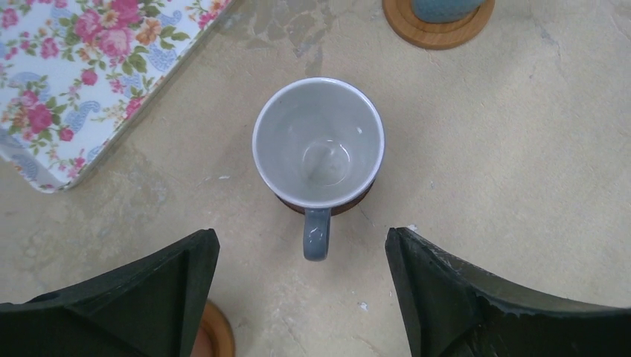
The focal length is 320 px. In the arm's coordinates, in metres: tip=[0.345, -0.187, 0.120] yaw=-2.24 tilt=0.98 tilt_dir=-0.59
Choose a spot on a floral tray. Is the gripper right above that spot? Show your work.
Floral tray: pixel (67, 74)
Going straight down, the gripper lands at: (312, 234)
Offset right in the image ≈ -0.230 m
Offset up in the image ≈ 0.137 m
Image right, in the arm's axes = (cos(yaw), sin(yaw)) = (cos(-2.24), sin(-2.24)) = (-0.620, -0.784)
Image up, in the arm's axes = (-sin(yaw), cos(yaw)) = (0.784, -0.620)
Move = offset right · image right + offset up · image up = -0.230 · (-0.620, -0.784) + 0.137 · (0.784, -0.620) = (0.250, 0.095) m
New position = tip + move = (0.345, -0.187) + (0.250, 0.095) = (0.595, -0.092) m
Distance to move = √(0.250² + 0.095²) = 0.267 m
Lined up (within 0.02 m)? 0.267 ≥ 0.02, so no
